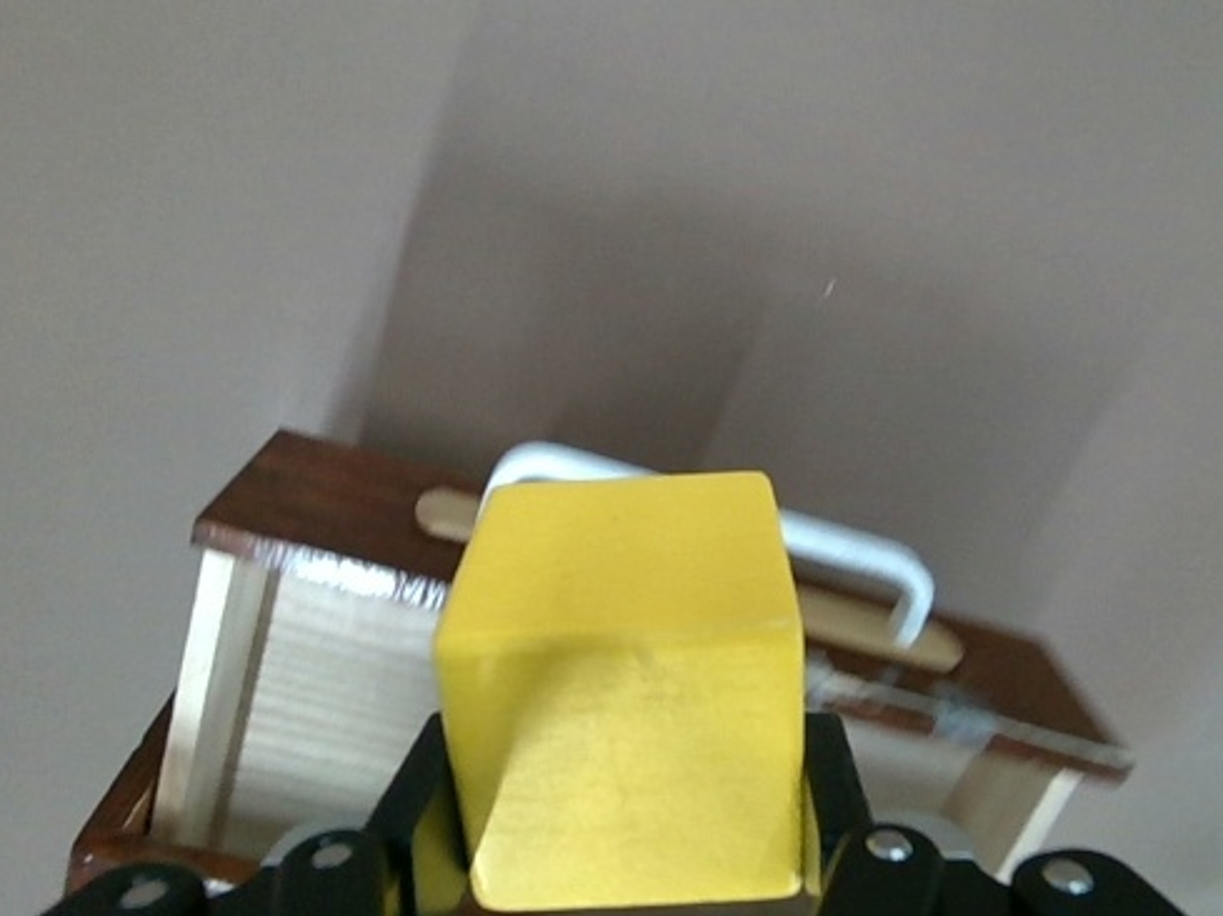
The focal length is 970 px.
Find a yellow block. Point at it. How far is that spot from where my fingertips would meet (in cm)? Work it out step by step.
Where the fingertips would meet: pixel (635, 757), depth ≈ 16.4 cm
Yellow block: pixel (619, 689), depth ≈ 12.8 cm
Forward = object depth − fingertip depth = 12.8 − 16.4 = -3.6 cm
Right of the fingertips ≈ 0.0 cm
Down from the fingertips ≈ -2.2 cm
Distance = √(forward² + right² + down²) = √((-3.6)² + 0.0² + (-2.2)²) = 4.2 cm
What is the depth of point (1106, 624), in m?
0.552
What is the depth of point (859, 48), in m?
0.420
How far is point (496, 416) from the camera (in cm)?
47.7
